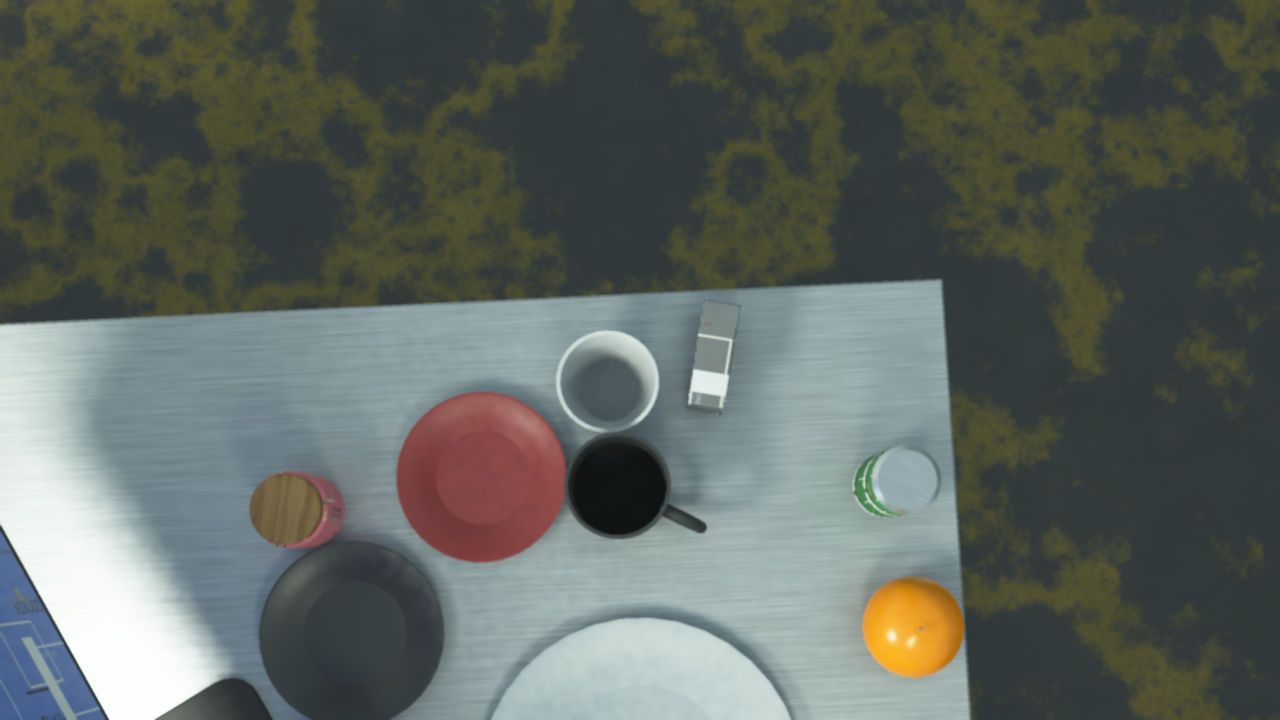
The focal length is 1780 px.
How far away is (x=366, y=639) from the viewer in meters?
1.464

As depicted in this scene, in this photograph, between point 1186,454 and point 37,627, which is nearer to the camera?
point 37,627

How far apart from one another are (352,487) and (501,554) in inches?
5.48

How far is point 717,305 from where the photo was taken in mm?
1425

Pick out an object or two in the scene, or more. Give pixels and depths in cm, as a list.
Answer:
- cup (607, 381): 148.5 cm
- box (713, 357): 142.0 cm

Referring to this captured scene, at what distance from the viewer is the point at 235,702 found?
1.454 m

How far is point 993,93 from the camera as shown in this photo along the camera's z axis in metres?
2.137

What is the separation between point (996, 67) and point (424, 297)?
0.740 m

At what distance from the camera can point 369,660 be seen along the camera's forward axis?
146.2 centimetres

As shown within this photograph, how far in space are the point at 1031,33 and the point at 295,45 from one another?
2.915 feet

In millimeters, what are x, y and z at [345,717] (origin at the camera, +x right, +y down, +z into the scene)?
(-239, 290, 1444)

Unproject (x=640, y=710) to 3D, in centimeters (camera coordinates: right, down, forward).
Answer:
(0.0, 28.7, 145.7)

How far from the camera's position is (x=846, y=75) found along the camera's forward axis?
2140 mm

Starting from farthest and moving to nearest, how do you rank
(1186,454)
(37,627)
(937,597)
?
(1186,454), (937,597), (37,627)

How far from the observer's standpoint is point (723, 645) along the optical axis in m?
1.447

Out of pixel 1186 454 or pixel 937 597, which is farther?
pixel 1186 454

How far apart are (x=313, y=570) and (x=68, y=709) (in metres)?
0.244

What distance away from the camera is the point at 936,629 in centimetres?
139.5
